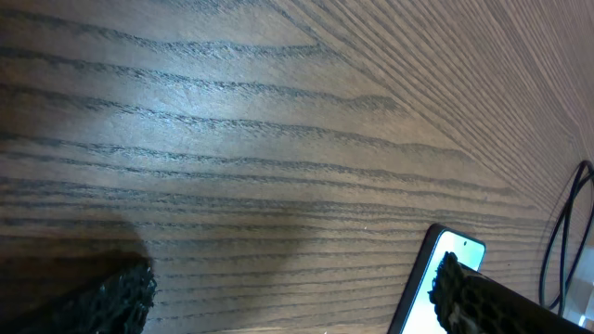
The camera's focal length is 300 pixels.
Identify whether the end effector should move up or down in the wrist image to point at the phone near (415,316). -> That's a move down.
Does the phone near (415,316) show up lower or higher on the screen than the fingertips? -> In the picture, the phone near (415,316) appears lower than the fingertips.
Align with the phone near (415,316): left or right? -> That's right.
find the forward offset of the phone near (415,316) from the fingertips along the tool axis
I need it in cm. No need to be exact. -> The phone near (415,316) is 6 cm ahead.
